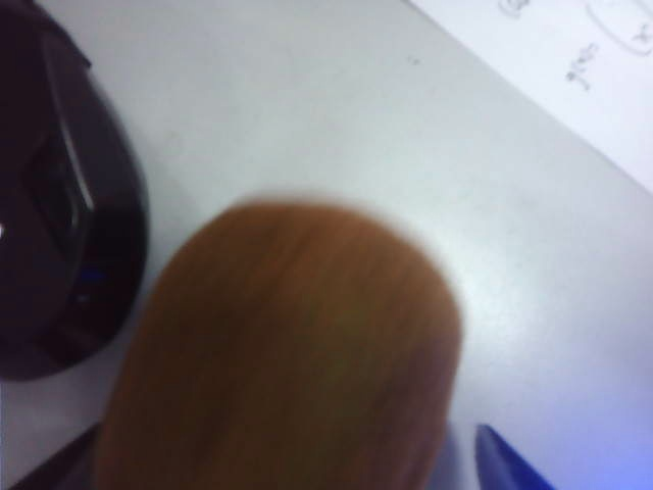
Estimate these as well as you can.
Q1. How much do the fingers need to go left or right to get in line with the corded mouse? Tell me briefly.
A1. Should be 3.1 cm left.

Q2. What vertical correction in the tool frame aligns the tool tip with the corded mouse? Tell me briefly.
A2. 5.1 cm up in the tool frame.

